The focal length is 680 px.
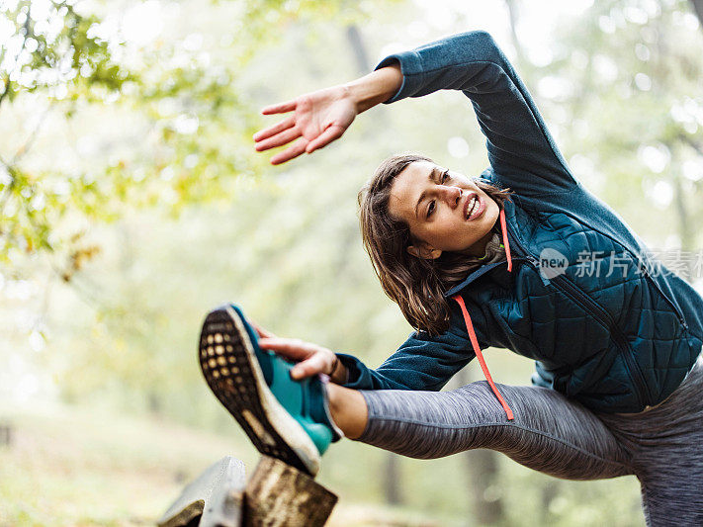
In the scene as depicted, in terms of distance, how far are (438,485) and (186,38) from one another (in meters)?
10.2

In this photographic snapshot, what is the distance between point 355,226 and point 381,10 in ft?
10.2

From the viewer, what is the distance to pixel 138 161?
4.96 meters

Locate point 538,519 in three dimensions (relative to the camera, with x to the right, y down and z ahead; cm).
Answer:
(266, 365, 960)

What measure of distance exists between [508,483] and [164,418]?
32.1ft

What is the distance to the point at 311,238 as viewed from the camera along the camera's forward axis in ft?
28.3

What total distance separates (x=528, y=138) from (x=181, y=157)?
3.20 metres

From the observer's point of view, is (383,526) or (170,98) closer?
(170,98)

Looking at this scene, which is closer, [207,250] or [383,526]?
[383,526]

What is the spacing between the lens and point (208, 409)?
615 inches

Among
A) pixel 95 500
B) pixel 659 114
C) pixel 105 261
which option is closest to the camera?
pixel 659 114

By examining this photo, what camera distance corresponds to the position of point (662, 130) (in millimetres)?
5601

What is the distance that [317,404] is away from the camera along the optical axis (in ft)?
4.27

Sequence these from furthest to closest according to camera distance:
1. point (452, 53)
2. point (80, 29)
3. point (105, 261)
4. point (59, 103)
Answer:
point (105, 261)
point (59, 103)
point (80, 29)
point (452, 53)

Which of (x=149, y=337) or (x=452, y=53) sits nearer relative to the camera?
(x=452, y=53)

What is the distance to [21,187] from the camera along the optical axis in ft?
9.98

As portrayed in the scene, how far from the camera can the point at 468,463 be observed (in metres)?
8.44

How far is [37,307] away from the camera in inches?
433

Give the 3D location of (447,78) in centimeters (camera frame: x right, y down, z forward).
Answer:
(23, -45, 164)

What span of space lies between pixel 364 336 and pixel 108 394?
36.0 ft

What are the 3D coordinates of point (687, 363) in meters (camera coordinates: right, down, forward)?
(0.94, 0.28, 1.88)

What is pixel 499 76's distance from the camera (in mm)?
1725

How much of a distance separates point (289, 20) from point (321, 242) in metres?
3.34
